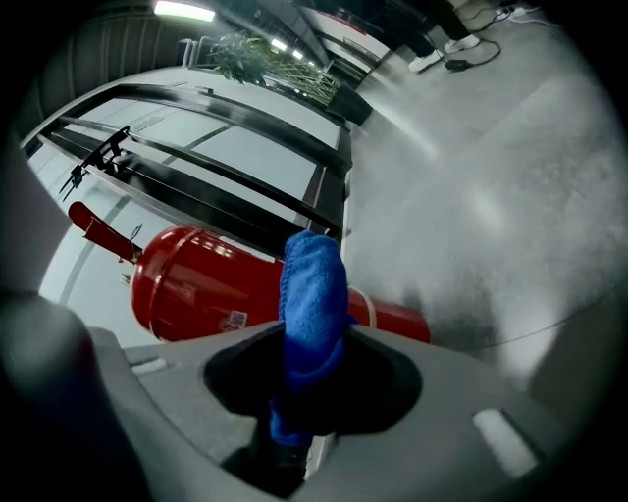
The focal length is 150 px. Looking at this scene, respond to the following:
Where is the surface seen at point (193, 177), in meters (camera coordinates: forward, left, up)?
(0.455, 0.481, 0.288)

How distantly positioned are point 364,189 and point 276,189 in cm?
43.4

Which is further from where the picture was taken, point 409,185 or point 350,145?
point 350,145

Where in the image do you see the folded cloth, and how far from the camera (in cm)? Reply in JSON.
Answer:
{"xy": [314, 283], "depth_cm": 9.8}

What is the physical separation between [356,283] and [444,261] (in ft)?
0.893

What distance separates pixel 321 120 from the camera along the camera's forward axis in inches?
57.32

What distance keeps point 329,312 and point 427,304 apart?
10.42 inches

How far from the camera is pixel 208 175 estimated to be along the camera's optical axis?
494mm

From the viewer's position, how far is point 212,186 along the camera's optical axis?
484mm

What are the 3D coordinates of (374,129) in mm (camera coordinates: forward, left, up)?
(904, -455, 926)

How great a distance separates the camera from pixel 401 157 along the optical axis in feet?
1.612

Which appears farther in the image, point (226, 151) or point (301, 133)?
point (301, 133)

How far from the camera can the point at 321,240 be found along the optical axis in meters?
0.115

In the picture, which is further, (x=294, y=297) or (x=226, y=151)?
(x=226, y=151)

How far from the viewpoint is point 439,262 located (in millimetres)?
250

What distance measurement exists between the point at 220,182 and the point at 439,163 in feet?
2.518

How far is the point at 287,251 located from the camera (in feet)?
0.397

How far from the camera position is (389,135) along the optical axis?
2.165 feet
